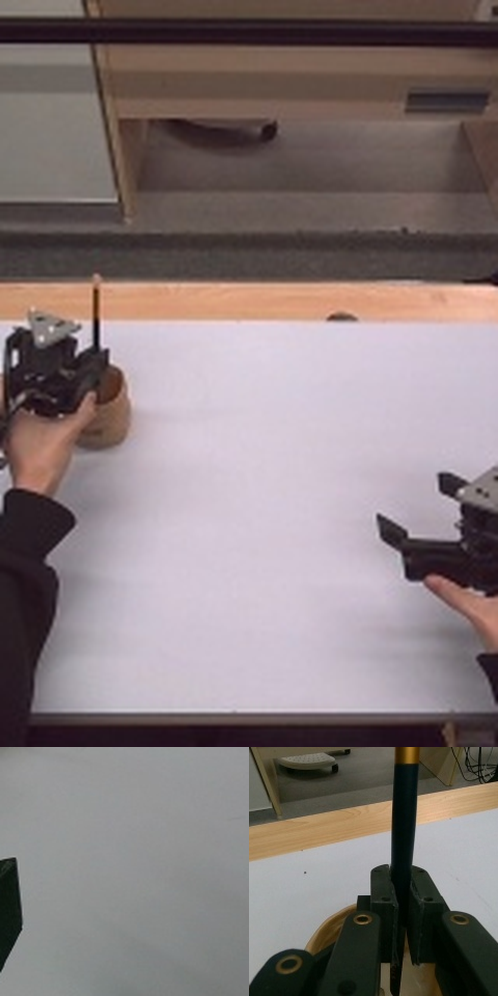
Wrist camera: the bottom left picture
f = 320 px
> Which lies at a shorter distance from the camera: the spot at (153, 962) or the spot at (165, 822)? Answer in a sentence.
Of the spot at (153, 962) and the spot at (165, 822), the lower depth value goes to the spot at (153, 962).
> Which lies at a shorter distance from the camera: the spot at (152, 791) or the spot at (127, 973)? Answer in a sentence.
Of the spot at (152, 791) and the spot at (127, 973), the lower depth value goes to the spot at (127, 973).
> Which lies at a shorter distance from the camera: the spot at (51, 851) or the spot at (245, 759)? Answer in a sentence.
Of the spot at (51, 851) and the spot at (245, 759), the lower depth value goes to the spot at (51, 851).
